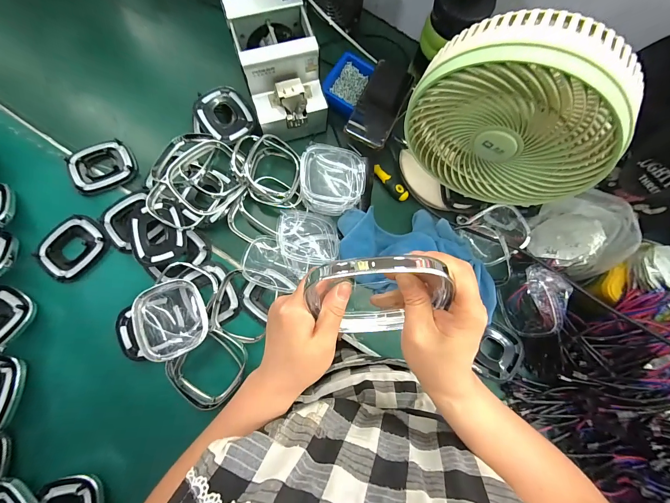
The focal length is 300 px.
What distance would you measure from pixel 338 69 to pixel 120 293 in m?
0.598

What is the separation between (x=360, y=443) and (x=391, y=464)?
3.0 cm

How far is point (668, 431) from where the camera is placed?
1.555ft

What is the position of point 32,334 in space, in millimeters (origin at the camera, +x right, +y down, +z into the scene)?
(-500, 136, 488)

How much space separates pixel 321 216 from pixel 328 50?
393 millimetres

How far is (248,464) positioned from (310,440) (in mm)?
49

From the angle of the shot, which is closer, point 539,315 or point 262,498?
point 262,498

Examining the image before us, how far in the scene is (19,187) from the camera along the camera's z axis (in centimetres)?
52.2

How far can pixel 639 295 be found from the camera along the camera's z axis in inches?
17.91

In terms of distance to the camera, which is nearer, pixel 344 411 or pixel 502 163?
pixel 344 411

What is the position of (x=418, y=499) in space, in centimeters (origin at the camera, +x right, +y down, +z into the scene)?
(5.8, 17.2, 20.6)

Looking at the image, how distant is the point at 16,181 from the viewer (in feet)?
1.723

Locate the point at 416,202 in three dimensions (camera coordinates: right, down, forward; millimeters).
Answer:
(158, -95, 573)

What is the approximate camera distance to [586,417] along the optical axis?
489 millimetres

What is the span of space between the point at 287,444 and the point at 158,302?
1.187 feet

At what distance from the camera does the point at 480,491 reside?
0.687 feet

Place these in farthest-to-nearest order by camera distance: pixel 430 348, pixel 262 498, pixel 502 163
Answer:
pixel 502 163, pixel 430 348, pixel 262 498

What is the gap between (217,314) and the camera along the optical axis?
0.510m

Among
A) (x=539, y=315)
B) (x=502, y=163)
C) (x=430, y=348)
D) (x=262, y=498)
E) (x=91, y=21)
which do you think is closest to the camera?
(x=262, y=498)

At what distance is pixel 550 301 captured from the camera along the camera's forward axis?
47.9 centimetres

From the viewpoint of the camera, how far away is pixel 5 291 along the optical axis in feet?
1.603

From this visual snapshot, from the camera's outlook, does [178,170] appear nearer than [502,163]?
No

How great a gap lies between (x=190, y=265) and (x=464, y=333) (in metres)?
0.461
